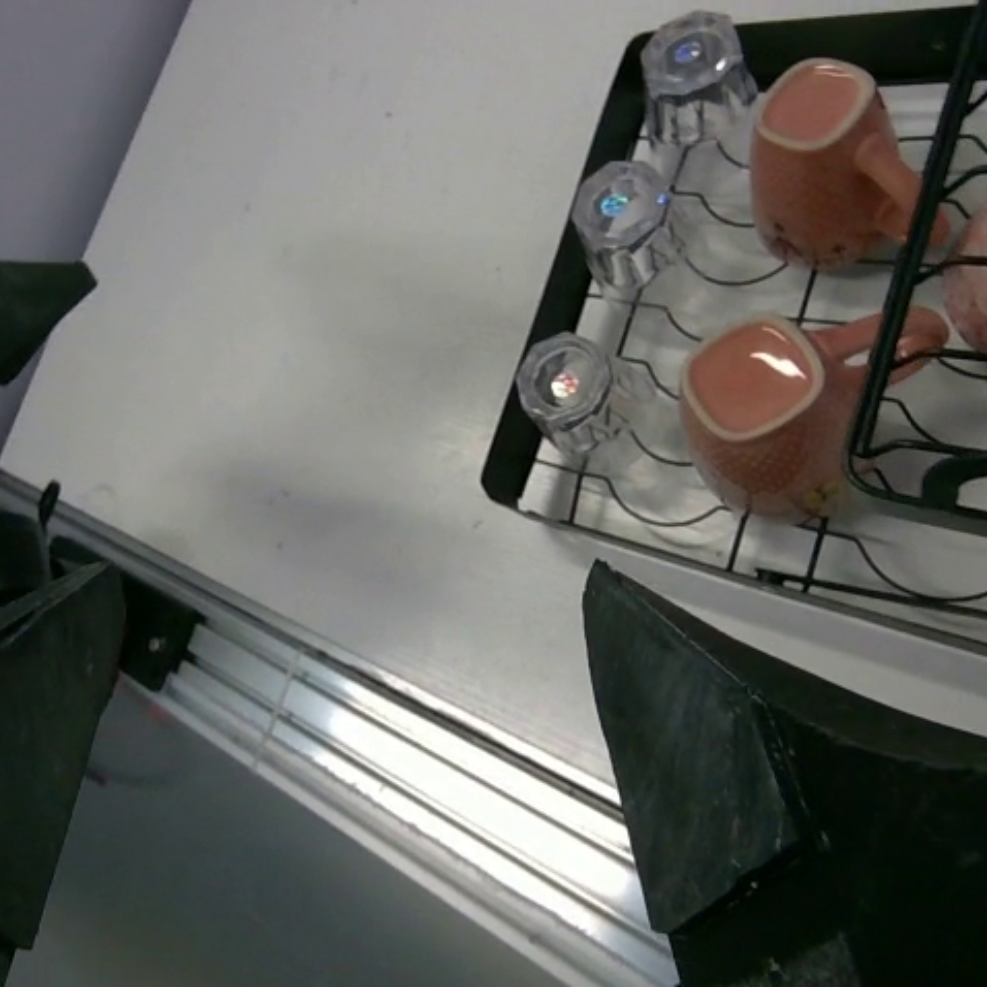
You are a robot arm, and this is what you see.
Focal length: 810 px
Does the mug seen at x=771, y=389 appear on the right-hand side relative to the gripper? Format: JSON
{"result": true}
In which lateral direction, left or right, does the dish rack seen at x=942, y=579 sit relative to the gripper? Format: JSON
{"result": "right"}
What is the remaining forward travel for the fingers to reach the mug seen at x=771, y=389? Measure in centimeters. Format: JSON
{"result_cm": 15.4}
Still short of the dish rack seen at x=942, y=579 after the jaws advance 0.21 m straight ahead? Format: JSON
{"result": false}
